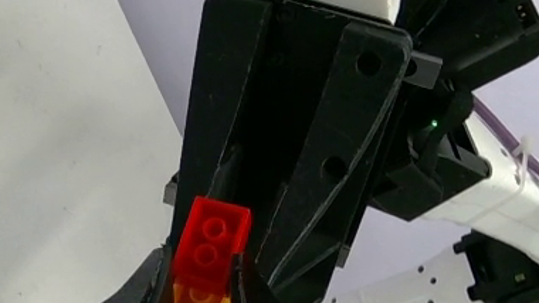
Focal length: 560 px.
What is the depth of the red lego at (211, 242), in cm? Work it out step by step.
True size ≈ 2.5 cm
Edge pixels: (196, 288), (226, 203)
Apparent size = √((226 − 196)² + (288 − 203)²) = 90 px
Depth = focal length × true size / apparent size = 560 × 2.5 / 90 = 15.6 cm
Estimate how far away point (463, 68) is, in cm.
25.7
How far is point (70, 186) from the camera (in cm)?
53.7
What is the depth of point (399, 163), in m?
0.283
